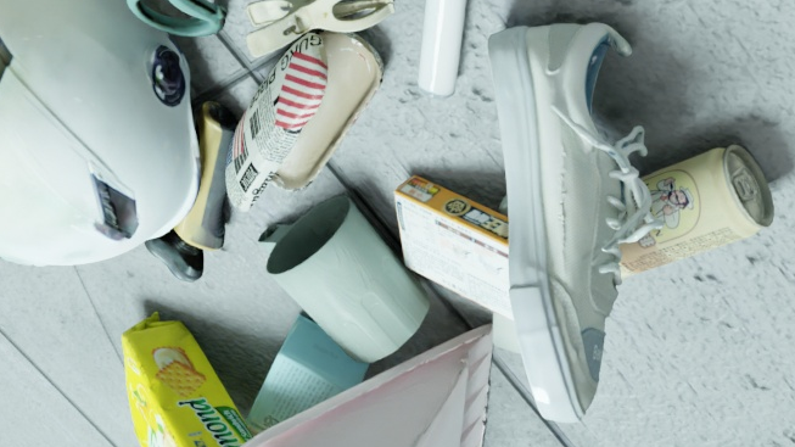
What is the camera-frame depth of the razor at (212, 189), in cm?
89.1
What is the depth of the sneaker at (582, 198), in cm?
67.1
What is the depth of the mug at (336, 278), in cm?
87.5
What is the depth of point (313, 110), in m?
0.75
